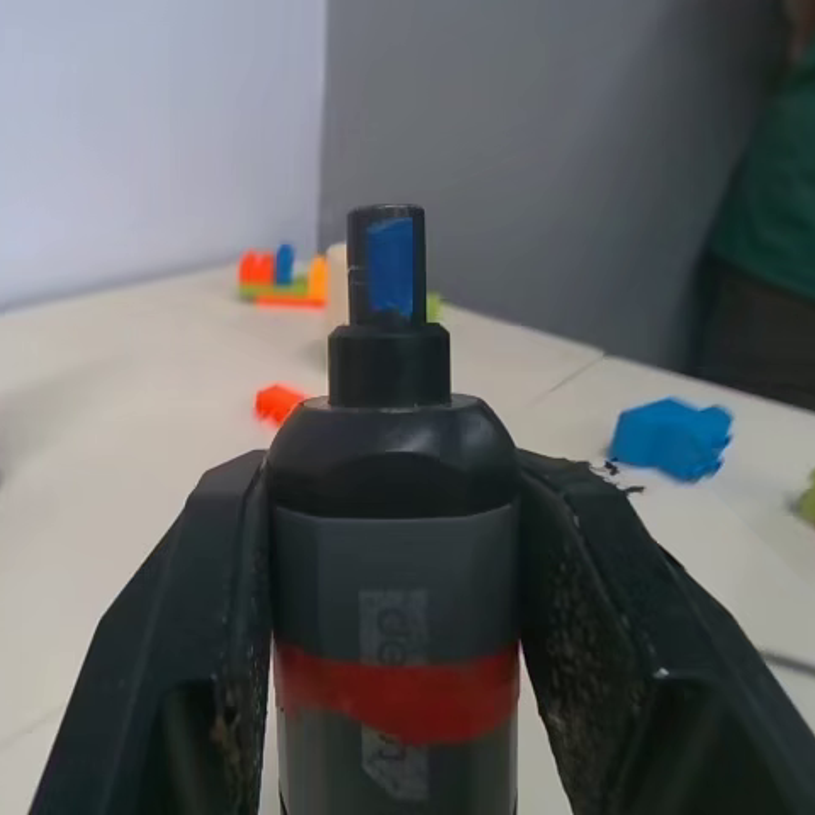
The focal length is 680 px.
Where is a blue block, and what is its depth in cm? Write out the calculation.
Pixel: (673, 437)
Opposite edges: (618, 419), (722, 450)
Size in the image = √((722 − 618)² + (450 − 419)²) = 109 px
Real size ≈ 6.1 cm
Depth = focal length × real size / size in the image = 680 × 6.1 / 109 = 38.1 cm
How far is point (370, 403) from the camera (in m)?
0.082
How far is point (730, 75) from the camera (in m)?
0.825
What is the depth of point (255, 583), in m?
0.074
